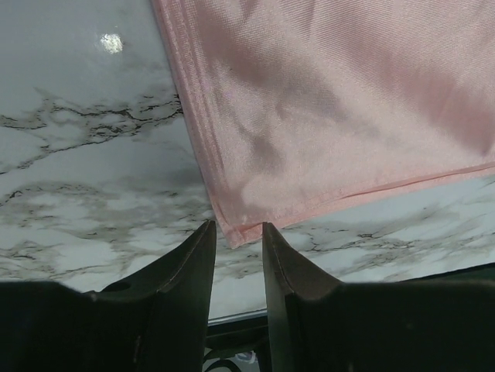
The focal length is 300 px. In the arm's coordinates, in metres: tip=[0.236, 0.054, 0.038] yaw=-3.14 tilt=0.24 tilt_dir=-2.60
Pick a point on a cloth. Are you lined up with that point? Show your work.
Cloth: pixel (326, 106)
Where the gripper would land: (228, 193)
Gap right in the picture ≈ 0.047 m
Gap up in the picture ≈ 0.049 m
Picture right, in the arm's axes = (cos(yaw), sin(yaw)) = (cos(-3.14), sin(-3.14)) = (-1.000, -0.002)
Picture up, in the arm's axes = (-sin(yaw), cos(yaw)) = (0.002, -1.000)
Move = gap right × picture right + gap up × picture up = 0.047 × (-1.000, -0.002) + 0.049 × (0.002, -1.000) = (-0.047, -0.049) m
Goal = tip + move = (0.236, 0.054) + (-0.047, -0.049) = (0.189, 0.005) m
Distance to move = √((-0.047)² + (-0.049)²) = 0.068 m
Lined up (within 0.02 m)? 0.068 ≥ 0.02, so no
